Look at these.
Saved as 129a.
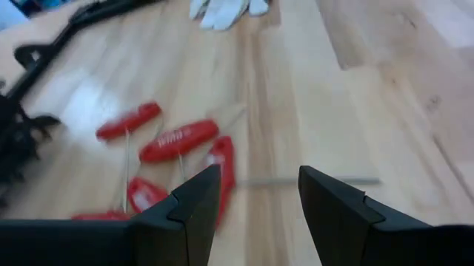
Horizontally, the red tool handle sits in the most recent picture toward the left.
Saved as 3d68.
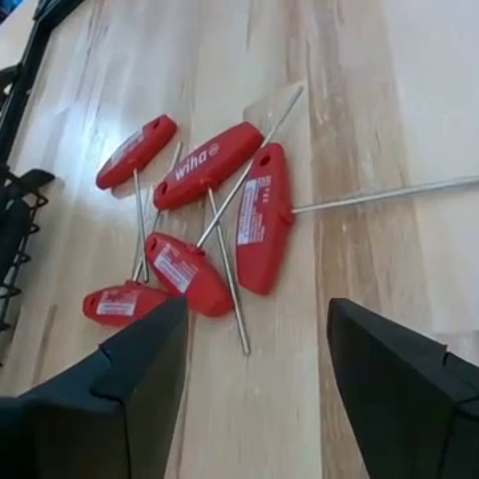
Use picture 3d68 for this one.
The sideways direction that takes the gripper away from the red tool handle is right.
